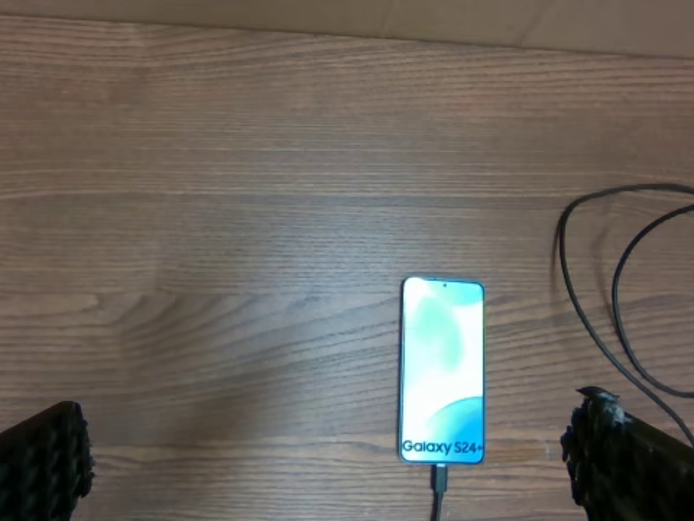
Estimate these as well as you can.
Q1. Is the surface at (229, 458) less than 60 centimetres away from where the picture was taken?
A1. Yes

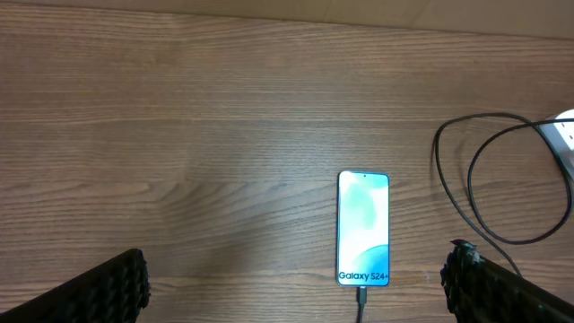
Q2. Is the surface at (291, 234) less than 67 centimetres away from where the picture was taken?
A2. Yes

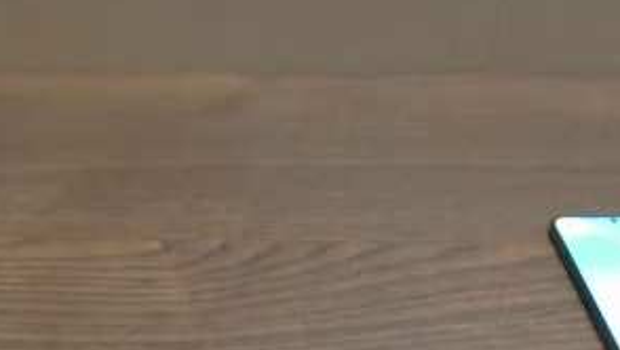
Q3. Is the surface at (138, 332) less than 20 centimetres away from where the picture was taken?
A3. No

